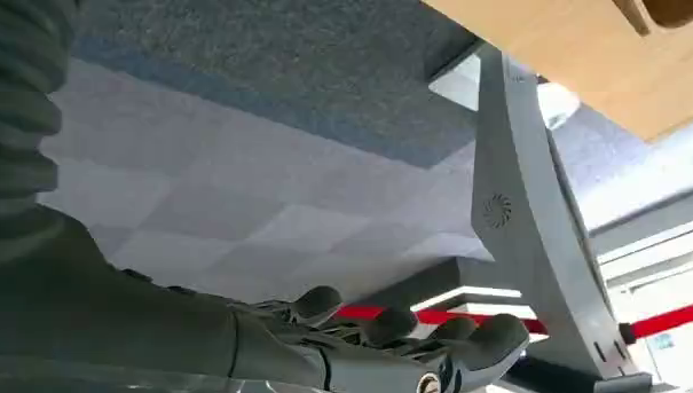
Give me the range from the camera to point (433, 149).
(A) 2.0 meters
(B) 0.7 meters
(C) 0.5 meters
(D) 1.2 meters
(A)
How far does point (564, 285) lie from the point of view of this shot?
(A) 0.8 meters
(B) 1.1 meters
(B)
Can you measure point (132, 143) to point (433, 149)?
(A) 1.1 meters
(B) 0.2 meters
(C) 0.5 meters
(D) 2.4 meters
(A)
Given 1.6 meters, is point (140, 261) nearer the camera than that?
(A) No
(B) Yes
(A)
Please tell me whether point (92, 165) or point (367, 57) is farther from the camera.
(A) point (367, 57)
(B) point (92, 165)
(B)
